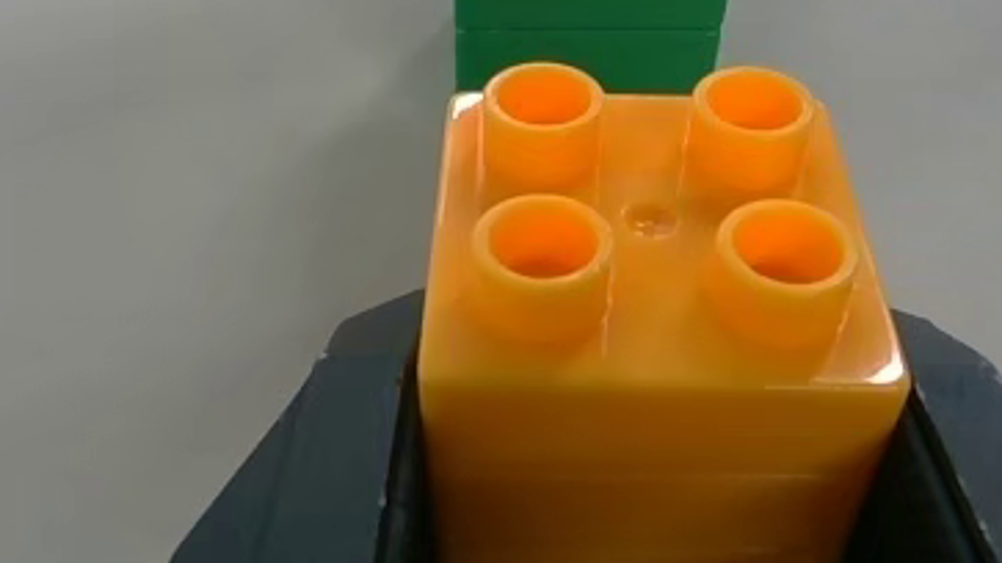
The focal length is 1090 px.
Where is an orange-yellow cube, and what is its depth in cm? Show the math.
Location: (663, 371)
Edges: (418, 364), (904, 364)
Apparent span = 904 - 418 = 486 px
Real span ≈ 3.2 cm
Distance = focal length * real span / apparent span = 1090 * 3.2 / 486 = 7.2 cm
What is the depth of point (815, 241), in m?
0.074
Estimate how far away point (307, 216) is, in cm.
13.3
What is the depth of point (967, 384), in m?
0.075
